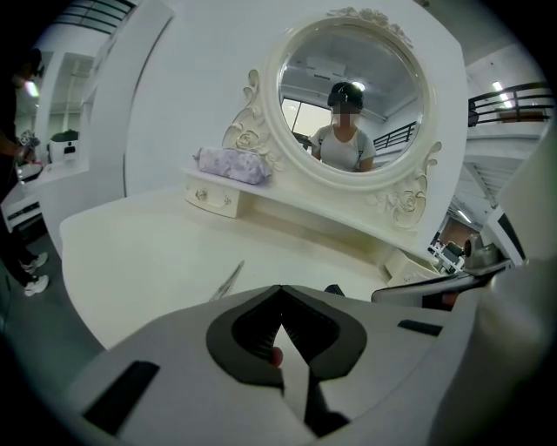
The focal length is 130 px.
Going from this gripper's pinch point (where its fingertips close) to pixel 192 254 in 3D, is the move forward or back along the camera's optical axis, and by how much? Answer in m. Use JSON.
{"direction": "forward", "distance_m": 0.061}

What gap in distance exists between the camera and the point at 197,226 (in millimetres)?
233

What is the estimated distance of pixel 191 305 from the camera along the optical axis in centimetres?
10.9

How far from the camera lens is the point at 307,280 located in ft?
0.642

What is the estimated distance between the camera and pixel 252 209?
1.269 feet

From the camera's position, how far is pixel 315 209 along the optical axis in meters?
0.259

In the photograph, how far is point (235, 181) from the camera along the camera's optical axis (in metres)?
0.268

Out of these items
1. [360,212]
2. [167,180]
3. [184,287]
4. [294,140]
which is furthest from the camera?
[167,180]

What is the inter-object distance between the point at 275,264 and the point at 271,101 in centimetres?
39.7

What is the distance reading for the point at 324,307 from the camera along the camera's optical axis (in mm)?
65

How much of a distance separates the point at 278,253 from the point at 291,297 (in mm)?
156

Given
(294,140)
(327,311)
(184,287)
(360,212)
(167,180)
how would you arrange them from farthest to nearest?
(167,180) > (360,212) > (294,140) > (184,287) > (327,311)

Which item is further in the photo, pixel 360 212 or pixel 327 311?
pixel 360 212

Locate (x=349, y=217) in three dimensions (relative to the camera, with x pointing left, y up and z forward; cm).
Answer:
(-15.7, 1.1, 27.8)

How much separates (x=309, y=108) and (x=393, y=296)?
497.5cm

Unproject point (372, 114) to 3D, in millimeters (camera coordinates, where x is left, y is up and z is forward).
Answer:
(-2774, 3257, 2817)

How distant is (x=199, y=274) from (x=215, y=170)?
22.1cm

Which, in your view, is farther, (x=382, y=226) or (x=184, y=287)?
(x=382, y=226)

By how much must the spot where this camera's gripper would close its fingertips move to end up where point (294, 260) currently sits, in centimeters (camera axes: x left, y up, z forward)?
(-1.8, -1.6, 12.6)

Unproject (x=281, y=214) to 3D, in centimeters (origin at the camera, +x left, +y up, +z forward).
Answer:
(-0.4, 2.2, 38.9)

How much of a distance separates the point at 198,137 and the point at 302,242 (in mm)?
475

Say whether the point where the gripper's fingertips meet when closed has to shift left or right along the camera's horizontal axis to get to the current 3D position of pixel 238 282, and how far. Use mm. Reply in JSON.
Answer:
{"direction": "left", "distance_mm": 61}

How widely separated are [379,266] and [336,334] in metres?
0.340

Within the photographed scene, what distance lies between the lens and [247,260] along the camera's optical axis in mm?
200

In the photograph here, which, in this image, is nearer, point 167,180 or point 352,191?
point 352,191

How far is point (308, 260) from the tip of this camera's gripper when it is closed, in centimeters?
14.5

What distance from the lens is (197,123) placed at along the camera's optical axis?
344mm
